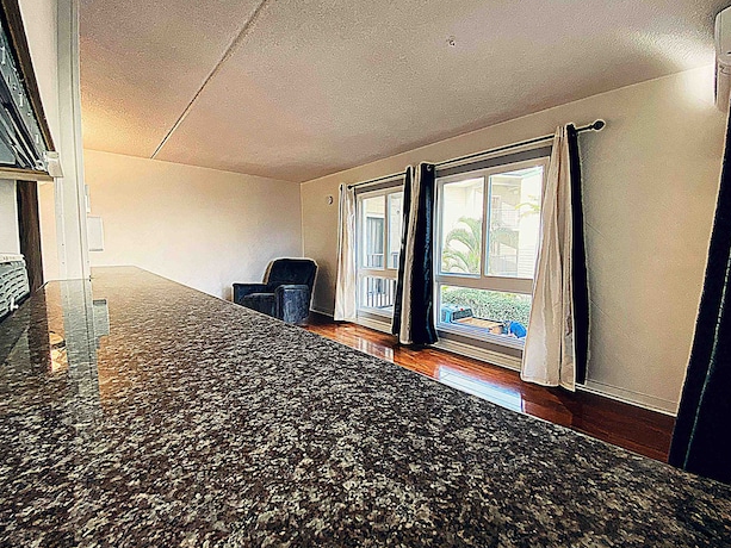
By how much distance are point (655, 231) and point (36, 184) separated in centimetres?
353

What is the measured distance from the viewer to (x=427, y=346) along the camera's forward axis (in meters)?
4.07

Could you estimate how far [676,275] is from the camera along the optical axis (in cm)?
236

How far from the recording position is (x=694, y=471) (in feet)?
3.18

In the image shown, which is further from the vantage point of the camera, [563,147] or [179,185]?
[179,185]

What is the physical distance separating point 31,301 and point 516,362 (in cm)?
331

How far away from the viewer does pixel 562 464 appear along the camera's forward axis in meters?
0.31

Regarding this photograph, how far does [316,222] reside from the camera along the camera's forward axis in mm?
5899

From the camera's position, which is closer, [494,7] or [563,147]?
[494,7]

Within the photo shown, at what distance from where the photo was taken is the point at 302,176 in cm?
566

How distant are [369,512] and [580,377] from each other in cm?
306

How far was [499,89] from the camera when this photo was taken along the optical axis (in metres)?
2.54

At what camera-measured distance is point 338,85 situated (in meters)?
2.46

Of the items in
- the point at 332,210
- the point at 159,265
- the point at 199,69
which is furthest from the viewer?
the point at 332,210

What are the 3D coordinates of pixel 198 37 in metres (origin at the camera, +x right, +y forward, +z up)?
(-0.88, 1.89, 1.25)

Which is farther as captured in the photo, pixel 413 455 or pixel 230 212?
pixel 230 212

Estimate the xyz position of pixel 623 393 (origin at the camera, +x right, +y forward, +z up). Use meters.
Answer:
(1.84, 2.61, -0.86)

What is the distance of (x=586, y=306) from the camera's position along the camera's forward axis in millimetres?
2724

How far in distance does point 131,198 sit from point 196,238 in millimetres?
895

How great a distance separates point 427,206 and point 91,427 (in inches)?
148

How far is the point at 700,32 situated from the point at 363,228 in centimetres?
380

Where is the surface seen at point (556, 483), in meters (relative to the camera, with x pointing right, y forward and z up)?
(0.15, 0.29, -0.17)

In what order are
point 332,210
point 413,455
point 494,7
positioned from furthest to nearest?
point 332,210 → point 494,7 → point 413,455
